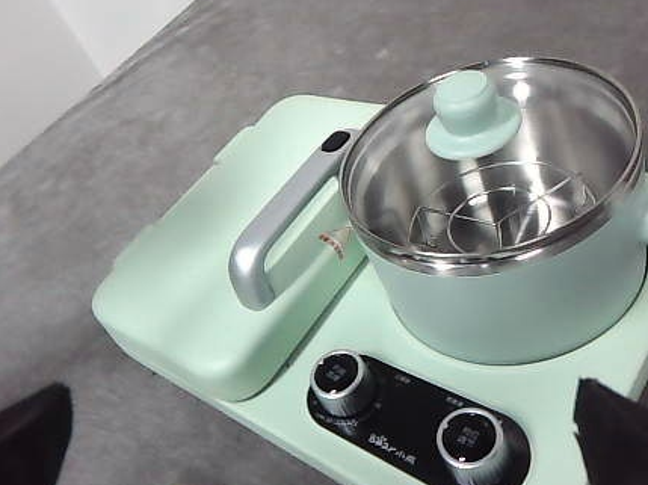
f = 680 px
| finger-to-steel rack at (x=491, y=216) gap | 27.0 cm. |
